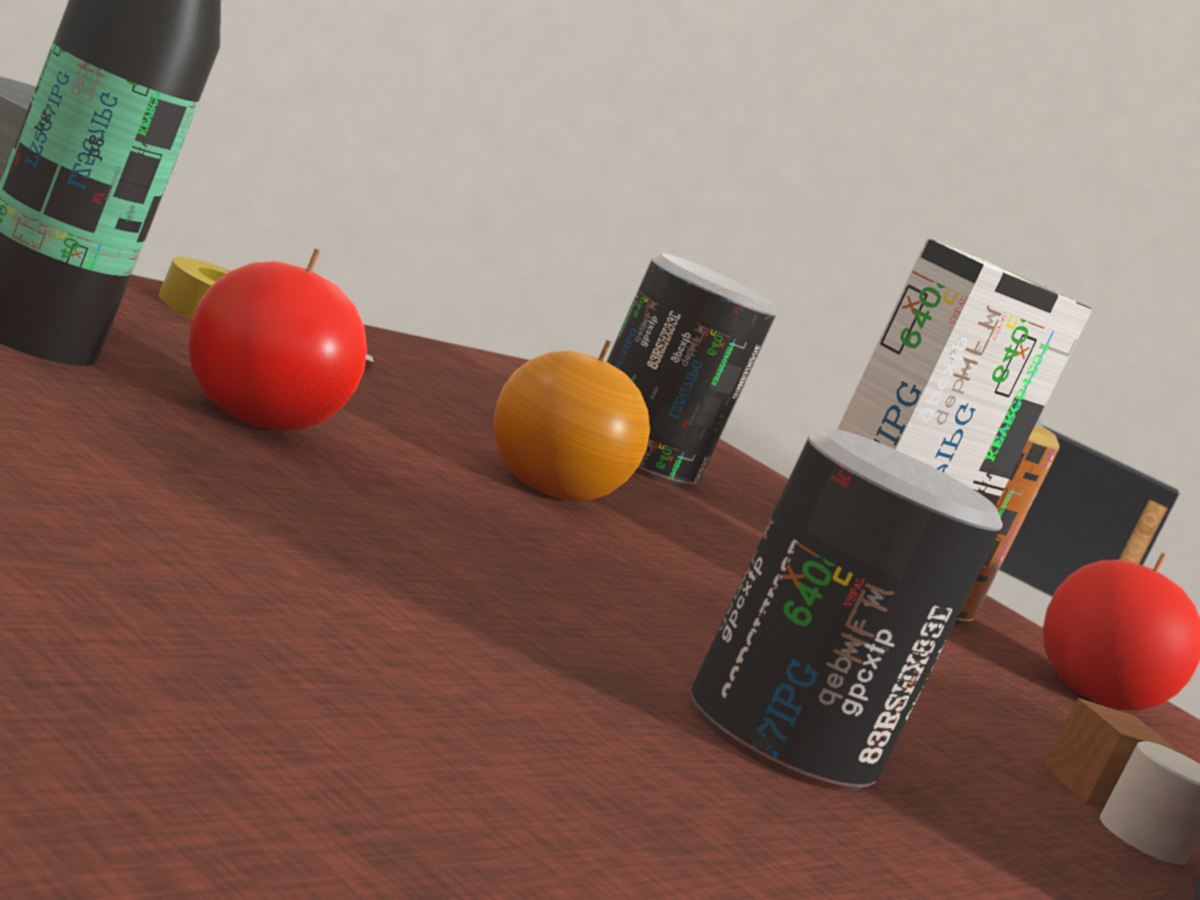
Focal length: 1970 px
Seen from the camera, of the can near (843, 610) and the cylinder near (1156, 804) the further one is the cylinder.
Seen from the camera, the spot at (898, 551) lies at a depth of 65.7 centimetres.
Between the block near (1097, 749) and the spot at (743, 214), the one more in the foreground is the block near (1097, 749).
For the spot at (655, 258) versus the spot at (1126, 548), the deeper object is the spot at (1126, 548).
